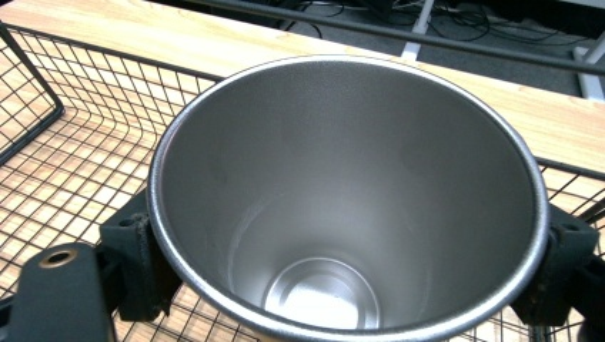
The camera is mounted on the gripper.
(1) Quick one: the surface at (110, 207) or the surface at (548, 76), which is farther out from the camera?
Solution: Of the surface at (548, 76) and the surface at (110, 207), the one with the larger depth is the surface at (548, 76).
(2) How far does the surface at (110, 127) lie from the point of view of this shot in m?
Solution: The surface at (110, 127) lies at roughly 0.248 meters from the camera.
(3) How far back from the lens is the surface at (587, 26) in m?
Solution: From the viewpoint of this photo, the surface at (587, 26) is 1.529 meters away.
